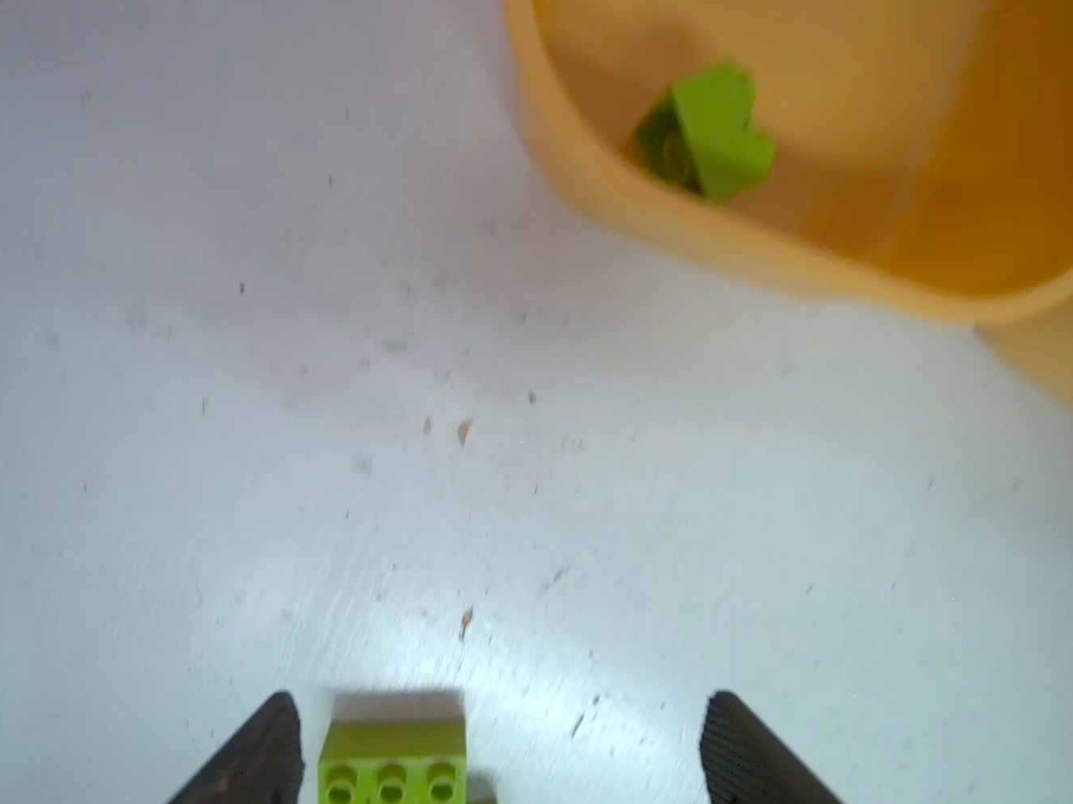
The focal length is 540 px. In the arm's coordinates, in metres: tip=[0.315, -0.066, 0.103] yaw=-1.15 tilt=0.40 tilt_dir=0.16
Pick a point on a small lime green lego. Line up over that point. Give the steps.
Small lime green lego: pixel (704, 145)
Going straight down, the gripper lands at: (466, 554)
Offset right in the image ≈ 0.064 m
Offset up in the image ≈ 0.116 m
Image right, in the arm's axes = (cos(yaw), sin(yaw)) = (cos(-1.15), sin(-1.15)) = (0.408, -0.913)
Image up, in the arm's axes = (-sin(yaw), cos(yaw)) = (0.913, 0.408)
Move = offset right · image right + offset up · image up = 0.064 · (0.408, -0.913) + 0.116 · (0.913, 0.408) = (0.132, -0.011) m
Target = tip + move = (0.315, -0.066) + (0.132, -0.011) = (0.447, -0.077) m
Distance to move = √(0.132² + (-0.011)²) = 0.132 m
Lined up to begin with (within 0.02 m)? 0.132 ≥ 0.02, so no
